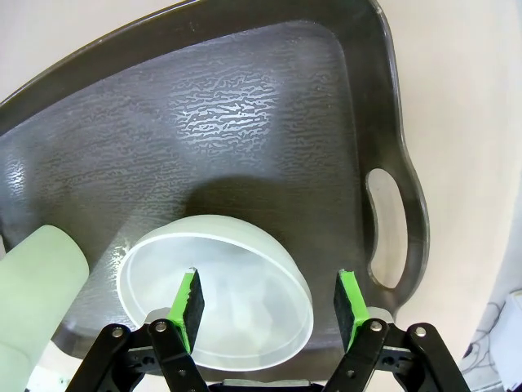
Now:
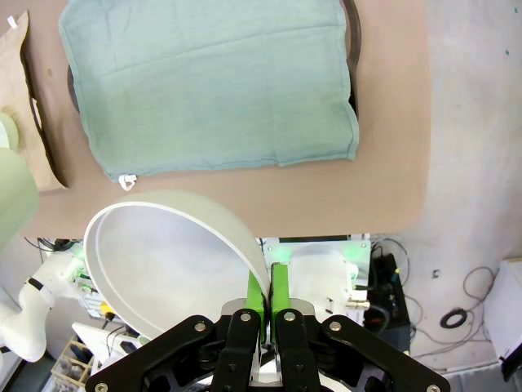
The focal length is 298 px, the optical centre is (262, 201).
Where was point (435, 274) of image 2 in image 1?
hidden
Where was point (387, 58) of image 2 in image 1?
[447, 261]
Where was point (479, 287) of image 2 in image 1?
[485, 321]
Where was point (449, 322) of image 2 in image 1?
hidden
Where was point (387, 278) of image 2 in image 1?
hidden
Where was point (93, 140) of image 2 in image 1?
hidden
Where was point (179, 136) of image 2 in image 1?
hidden
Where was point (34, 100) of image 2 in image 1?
out of view
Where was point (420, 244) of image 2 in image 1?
hidden
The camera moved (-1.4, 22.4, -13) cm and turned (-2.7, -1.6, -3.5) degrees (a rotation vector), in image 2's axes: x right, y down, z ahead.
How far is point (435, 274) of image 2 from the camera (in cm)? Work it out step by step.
Same point in image 1: hidden, so can't triangulate
Estimated depth ≈ 155.1 cm
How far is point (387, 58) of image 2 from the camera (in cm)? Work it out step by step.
Same point in image 1: (447, 261)
Lens distortion: too large to triangulate
Estimated depth ≈ 32.0 cm
